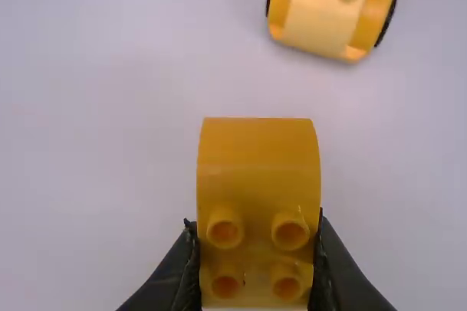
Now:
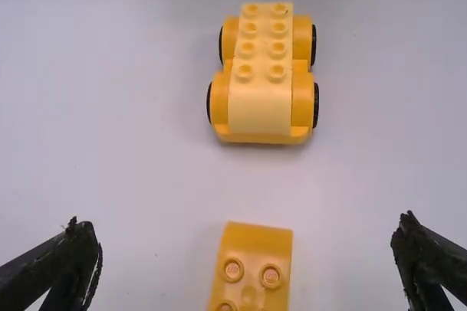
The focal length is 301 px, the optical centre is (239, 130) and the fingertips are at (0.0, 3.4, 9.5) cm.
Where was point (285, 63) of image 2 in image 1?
out of view
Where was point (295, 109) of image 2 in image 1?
[359, 31]
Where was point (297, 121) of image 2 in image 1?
[356, 42]
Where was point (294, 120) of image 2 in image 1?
[353, 42]
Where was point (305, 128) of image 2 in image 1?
[363, 51]
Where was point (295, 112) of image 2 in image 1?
[357, 35]
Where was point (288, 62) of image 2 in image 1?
out of view
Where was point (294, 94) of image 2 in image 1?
[362, 15]
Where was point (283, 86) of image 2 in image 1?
[351, 7]
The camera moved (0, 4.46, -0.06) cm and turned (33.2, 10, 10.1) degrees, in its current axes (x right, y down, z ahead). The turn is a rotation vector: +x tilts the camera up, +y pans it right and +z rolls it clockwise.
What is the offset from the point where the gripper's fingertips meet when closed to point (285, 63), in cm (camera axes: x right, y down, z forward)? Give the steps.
Match in image 1: out of view, so can't triangulate
Depth by eye ≈ 15.6 cm
Right of the camera = (x - centre x) × depth / focal length = (285 - 239) × 15.6 / 301 = 2.4 cm
Down from the camera = (y - centre y) × depth / focal length = (63 - 130) × 15.6 / 301 = -3.5 cm
From the fingertips = (right, down, depth) - fingertips = (2.4, -3.5, 15.6) - (0.0, 3.4, 9.5) = (2.4, -6.9, 6.1) cm
Would closing now pinch that exact spot? no
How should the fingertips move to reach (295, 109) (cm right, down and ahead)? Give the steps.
Match in image 1: (359, 31)
Lens distortion: small
Without the rotation = (359, 31) rotated by (-33.2, -10, -10.1) degrees = (295, 197)
Parallax in y = 197 - 109 = 88 px
Pixels from centre = 197 - 130 = 67 px
Depth = (focal length × move down - pixels from centre × move ahead) / parallax = (301 × 4.46 - 67 × (-0.06)) / 88 = (1342.46 - (-4.02)) / 88 = 1346.48 / 88 = 15.3 cm
Right of the camera = (x - centre x) × depth / focal length = (295 - 239) × 15.3 / 301 = 2.8 cm
Down from the camera = (y - centre y) × depth / focal length = (109 - 130) × 15.3 / 301 = -1.1 cm
From the fingertips = (right, down, depth) - fingertips = (2.8, -1.1, 15.3) - (0.0, 3.4, 9.5) = (2.8, -4.5, 5.8) cm
Would closing now pinch that exact spot? no
